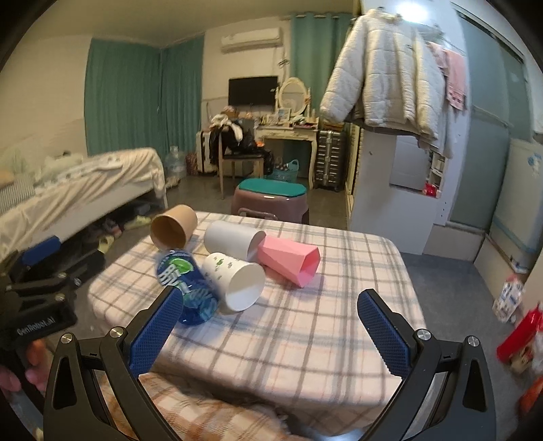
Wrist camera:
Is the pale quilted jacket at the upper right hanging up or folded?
The jacket is hanging up.
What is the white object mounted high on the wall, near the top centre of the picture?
It is an air conditioner.
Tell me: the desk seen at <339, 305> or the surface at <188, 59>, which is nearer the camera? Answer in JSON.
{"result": "desk seen at <339, 305>"}
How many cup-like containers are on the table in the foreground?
Five containers.
